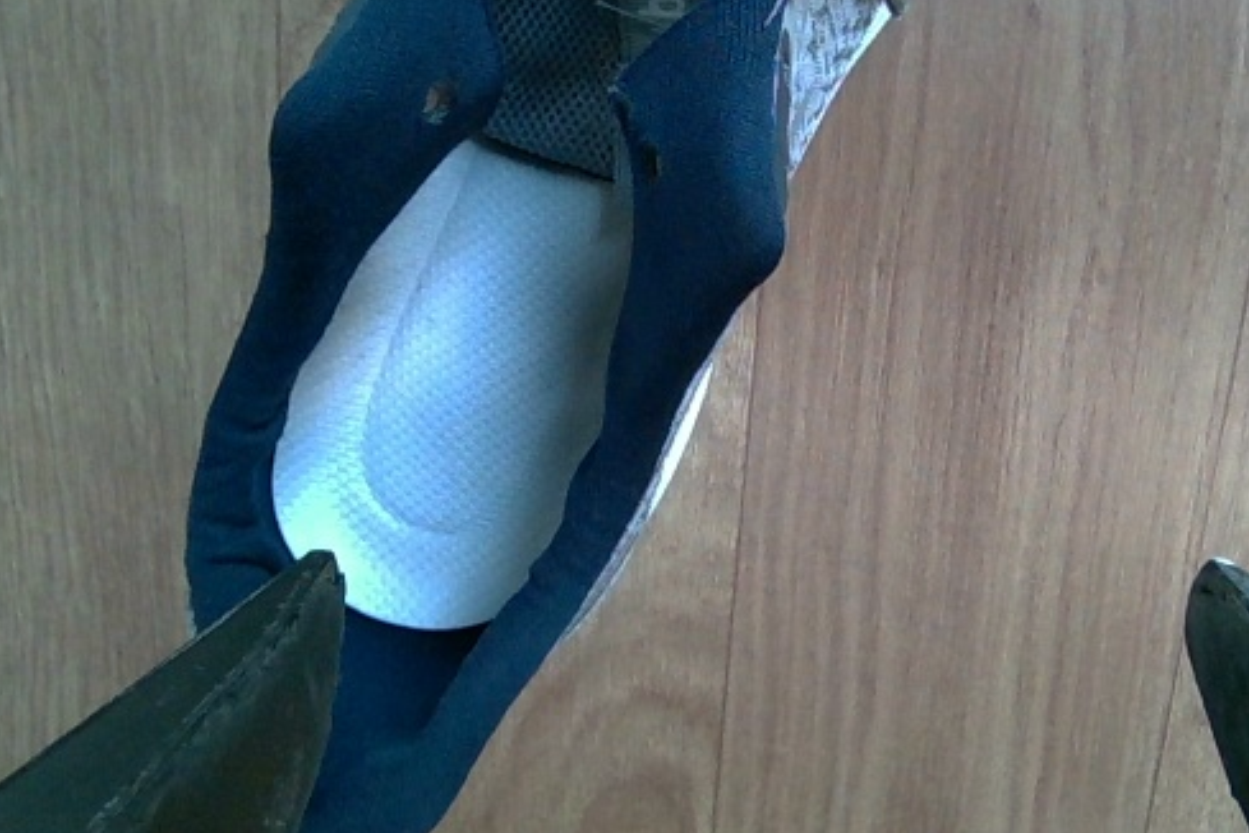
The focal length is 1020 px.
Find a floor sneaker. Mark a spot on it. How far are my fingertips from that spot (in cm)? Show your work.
Where the fingertips would meet: pixel (762, 588), depth: about 10.0 cm
Floor sneaker: pixel (458, 438), depth: about 17.0 cm
Forward = object depth - fingertip depth = 17.0 - 10.0 = 7.0 cm
Right of the fingertips: about -4.5 cm
Down from the fingertips: about -0.9 cm
Distance = sqrt(forward^2 + right^2 + down^2) = sqrt(7.0^2 + (-4.5)^2 + (-0.9)^2) = 8.4 cm
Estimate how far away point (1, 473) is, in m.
0.231
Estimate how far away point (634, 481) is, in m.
0.133
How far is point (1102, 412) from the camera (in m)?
0.231
